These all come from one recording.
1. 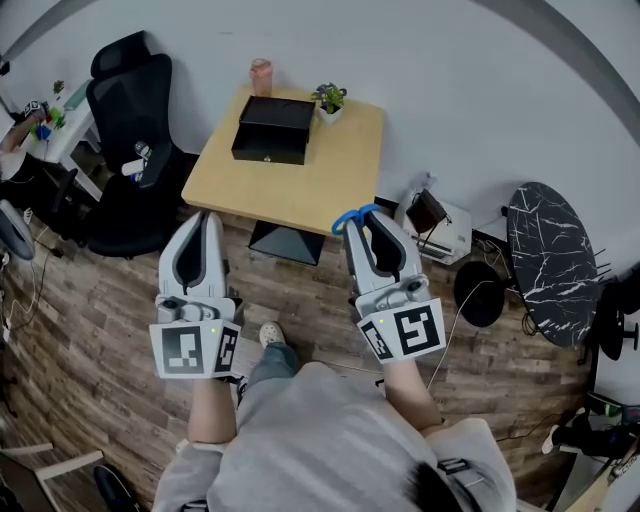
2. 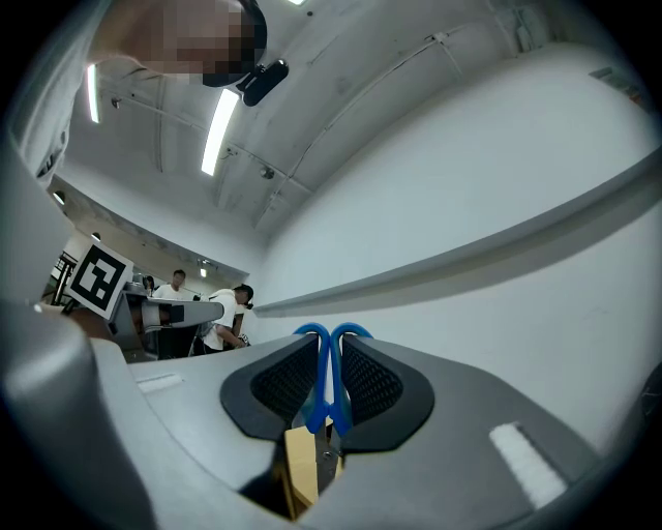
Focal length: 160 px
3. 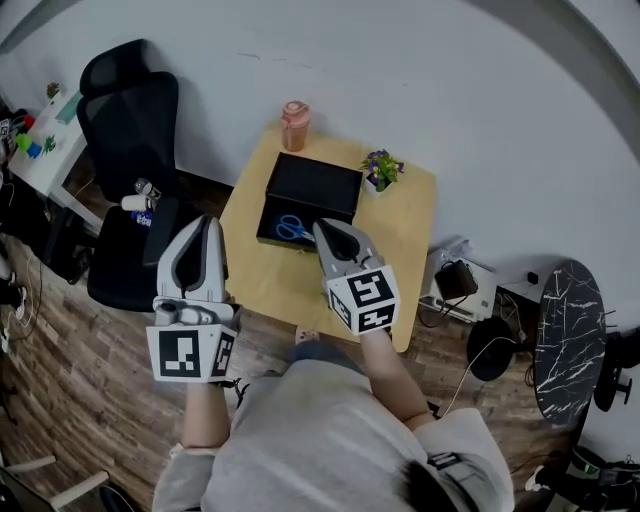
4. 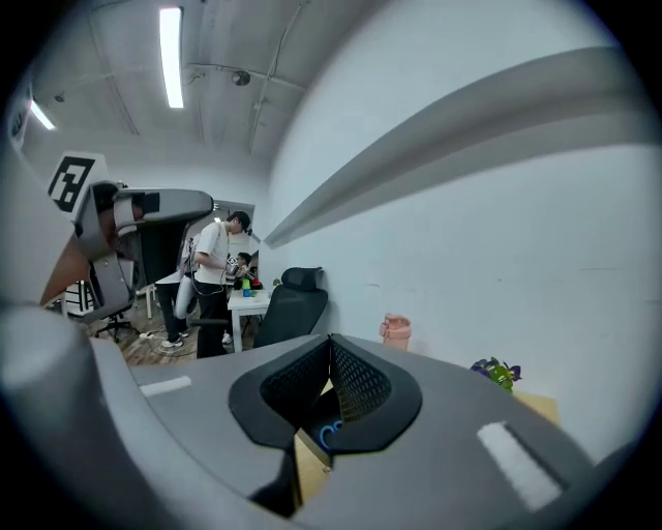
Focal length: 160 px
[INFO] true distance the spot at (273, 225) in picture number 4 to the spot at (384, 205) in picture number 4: 55 inches
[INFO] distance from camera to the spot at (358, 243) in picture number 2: 40 inches
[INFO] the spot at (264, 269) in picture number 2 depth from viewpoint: 102 inches
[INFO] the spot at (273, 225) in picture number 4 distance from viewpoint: 66 inches
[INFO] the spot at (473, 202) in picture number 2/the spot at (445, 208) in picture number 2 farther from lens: the spot at (445, 208) in picture number 2
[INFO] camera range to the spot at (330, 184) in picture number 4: 29 inches
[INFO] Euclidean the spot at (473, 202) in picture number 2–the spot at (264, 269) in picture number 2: 109 inches
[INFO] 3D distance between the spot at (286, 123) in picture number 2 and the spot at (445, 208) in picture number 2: 77 inches
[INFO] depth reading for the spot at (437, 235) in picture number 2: 24 inches
